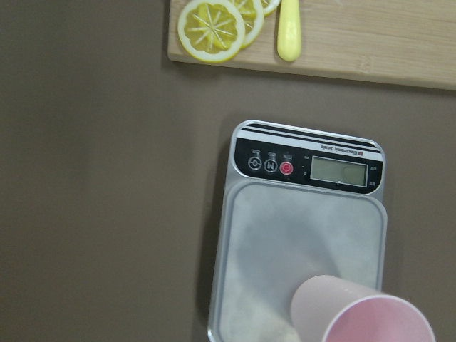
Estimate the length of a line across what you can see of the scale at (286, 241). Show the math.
Actual size ~ 14.5 cm
Edges: (220, 229), (384, 249)
Apparent size = sqrt((384 - 220)**2 + (249 - 229)**2) = 165 px
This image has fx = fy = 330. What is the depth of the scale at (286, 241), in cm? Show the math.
Distance = focal length * actual size / apparent size = 330 * 14.5 / 165 = 29.0 cm
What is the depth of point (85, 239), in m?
0.30
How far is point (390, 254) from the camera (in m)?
0.33
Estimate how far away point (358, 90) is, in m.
0.34
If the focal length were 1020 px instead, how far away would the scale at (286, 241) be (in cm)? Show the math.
Distance = focal length * actual size / apparent size = 1020 * 14.5 / 165 = 89.6 cm
